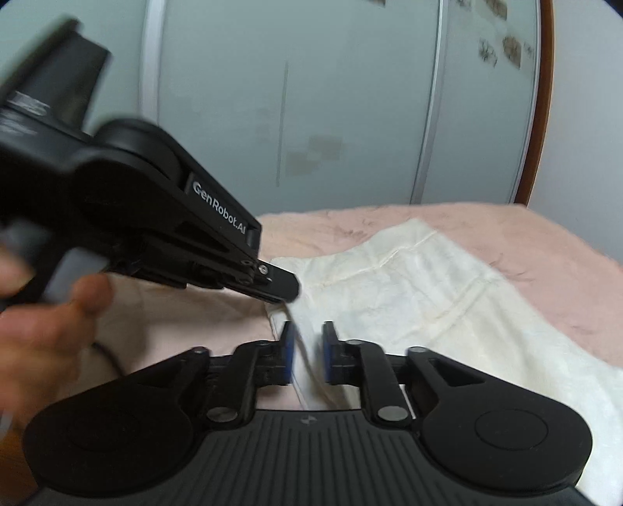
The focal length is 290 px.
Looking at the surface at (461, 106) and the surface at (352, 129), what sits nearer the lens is the surface at (352, 129).
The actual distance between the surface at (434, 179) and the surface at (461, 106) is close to 30.4 cm.
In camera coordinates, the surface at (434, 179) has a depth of 93.0 cm.
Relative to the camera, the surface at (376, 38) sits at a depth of 61.0 cm.
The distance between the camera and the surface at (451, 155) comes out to 91.4 cm.
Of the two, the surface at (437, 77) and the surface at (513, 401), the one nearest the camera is the surface at (513, 401).
